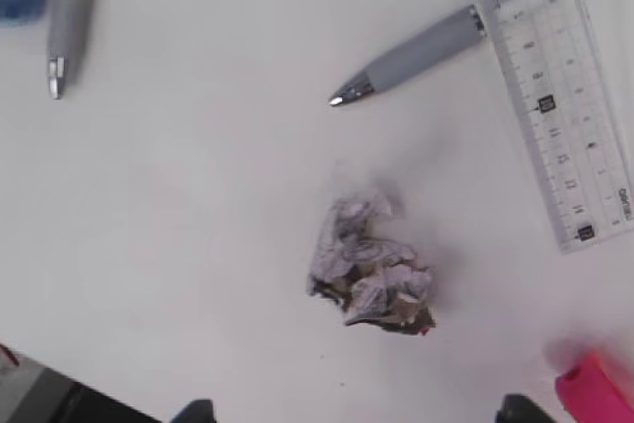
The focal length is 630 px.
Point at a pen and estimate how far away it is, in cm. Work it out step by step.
Position in the image: (460, 31)
Edges: (397, 46), (414, 76)
Apparent size = √((414 - 397)² + (76 - 46)²) = 34 px
True size ≈ 1.1 cm
Distance from the camera = focal length · true size / apparent size = 630 · 1.1 / 34 = 20.4 cm
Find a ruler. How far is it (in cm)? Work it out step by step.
Position in the image: (542, 37)
Edges: (523, 129), (607, 101)
Apparent size = √((607 - 523)² + (129 - 101)²) = 89 px
True size ≈ 2.9 cm
Distance from the camera = focal length · true size / apparent size = 630 · 2.9 / 89 = 20.5 cm
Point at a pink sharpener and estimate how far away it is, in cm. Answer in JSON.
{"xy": [605, 398], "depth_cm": 21.7}
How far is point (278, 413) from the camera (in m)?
0.275
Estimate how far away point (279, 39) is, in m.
0.223
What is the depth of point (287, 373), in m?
0.268
